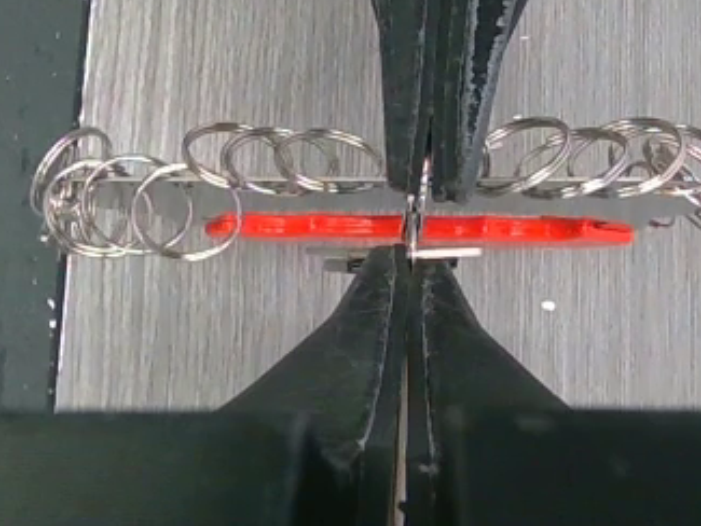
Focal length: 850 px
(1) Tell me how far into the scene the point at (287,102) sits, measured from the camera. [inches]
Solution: 12.9 inches
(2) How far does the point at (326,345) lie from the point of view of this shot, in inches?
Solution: 4.0 inches
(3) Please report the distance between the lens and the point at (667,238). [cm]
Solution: 36.5 centimeters
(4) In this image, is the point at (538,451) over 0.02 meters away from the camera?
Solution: Yes
